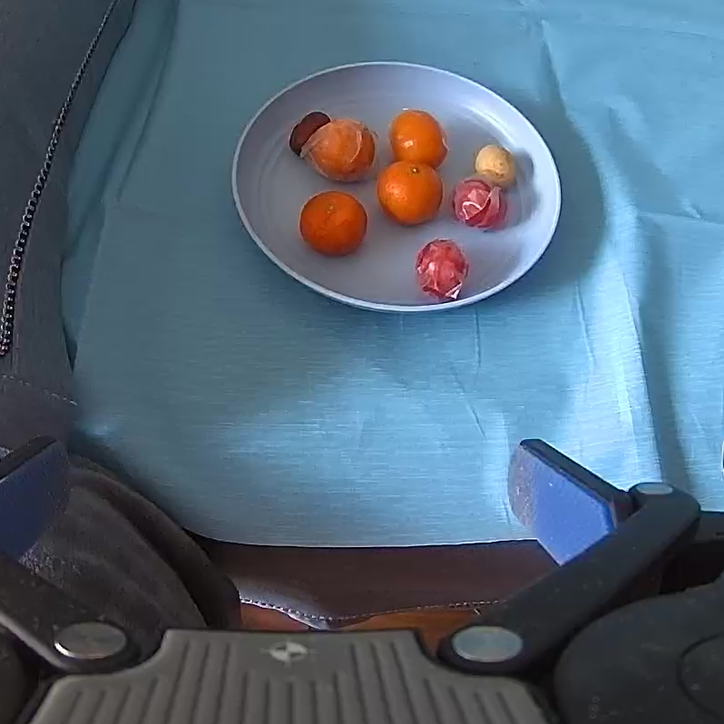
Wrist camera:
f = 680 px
3D distance between the small dark red oval fruit located at column 315, row 119 and the small beige round fruit located at column 496, row 164: 120 millimeters
object width the pale round plate located at column 275, row 181: 198 millimeters
the pale round plate located at column 275, row 181 depth: 413 millimeters
